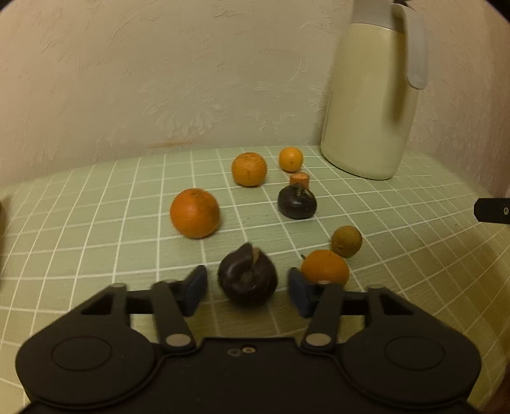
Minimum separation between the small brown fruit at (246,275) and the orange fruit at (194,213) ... 4.5 cm
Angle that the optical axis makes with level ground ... 37°
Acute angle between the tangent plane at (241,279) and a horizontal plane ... 37°
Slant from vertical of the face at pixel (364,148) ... 1°
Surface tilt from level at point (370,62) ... 86°
